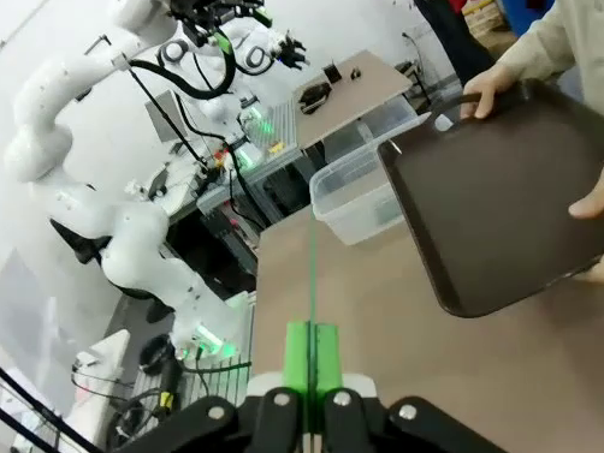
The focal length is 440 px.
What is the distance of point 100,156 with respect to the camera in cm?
335.4

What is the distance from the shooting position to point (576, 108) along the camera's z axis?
0.479m

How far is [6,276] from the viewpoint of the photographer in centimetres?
107.5

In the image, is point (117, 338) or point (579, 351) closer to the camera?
point (579, 351)

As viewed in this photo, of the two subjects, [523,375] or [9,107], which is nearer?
[523,375]

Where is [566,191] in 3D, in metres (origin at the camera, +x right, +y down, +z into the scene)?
(0.295, -0.040, 0.420)

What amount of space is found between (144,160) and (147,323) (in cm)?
133.8

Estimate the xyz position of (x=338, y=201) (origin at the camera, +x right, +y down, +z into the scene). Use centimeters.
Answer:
(8.4, -5.8, 98.2)

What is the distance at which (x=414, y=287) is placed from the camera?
68.2 cm

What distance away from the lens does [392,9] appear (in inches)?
111.33

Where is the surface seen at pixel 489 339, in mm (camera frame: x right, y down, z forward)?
(250, 151, 528)

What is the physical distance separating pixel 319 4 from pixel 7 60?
266.9cm

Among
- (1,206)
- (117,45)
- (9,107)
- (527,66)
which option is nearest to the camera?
(527,66)

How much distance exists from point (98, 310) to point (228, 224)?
6.181 ft

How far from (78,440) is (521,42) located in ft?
3.585

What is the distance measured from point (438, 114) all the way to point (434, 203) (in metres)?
0.181

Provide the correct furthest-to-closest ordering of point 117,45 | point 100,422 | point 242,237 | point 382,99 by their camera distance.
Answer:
1. point 242,237
2. point 382,99
3. point 100,422
4. point 117,45

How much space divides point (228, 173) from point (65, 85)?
1278mm

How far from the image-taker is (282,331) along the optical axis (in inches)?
30.82

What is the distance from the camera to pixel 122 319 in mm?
3297

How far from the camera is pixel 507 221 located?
0.441 meters

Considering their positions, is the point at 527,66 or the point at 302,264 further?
the point at 302,264

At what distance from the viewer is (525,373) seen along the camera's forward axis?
0.457 m
